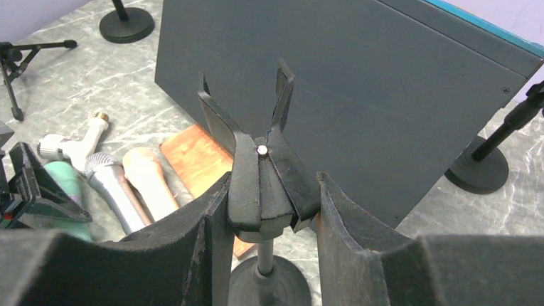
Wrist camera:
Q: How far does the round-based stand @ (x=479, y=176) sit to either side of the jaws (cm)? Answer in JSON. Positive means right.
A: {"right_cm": 30.1}
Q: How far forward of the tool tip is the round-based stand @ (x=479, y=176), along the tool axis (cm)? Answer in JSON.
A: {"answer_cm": 18.3}
